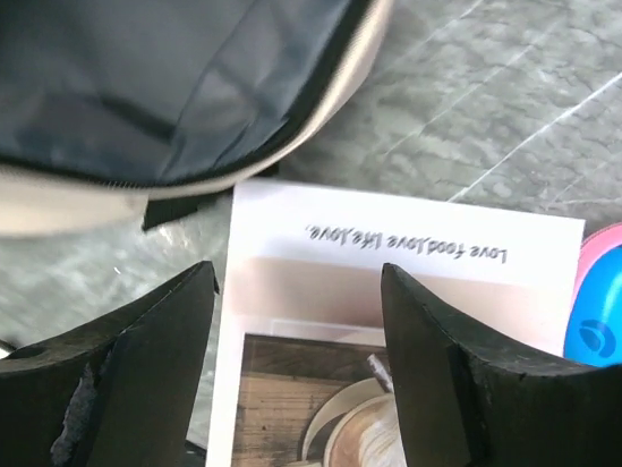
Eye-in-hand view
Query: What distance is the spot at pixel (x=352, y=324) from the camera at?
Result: 195 mm
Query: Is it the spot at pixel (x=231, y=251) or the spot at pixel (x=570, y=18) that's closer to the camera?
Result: the spot at pixel (x=231, y=251)
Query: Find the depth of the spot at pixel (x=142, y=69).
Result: 207 mm
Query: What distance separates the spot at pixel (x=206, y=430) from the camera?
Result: 246 mm
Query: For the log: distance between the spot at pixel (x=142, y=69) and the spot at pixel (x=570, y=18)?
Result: 219 mm
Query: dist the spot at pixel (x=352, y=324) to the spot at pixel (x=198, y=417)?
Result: 112 mm
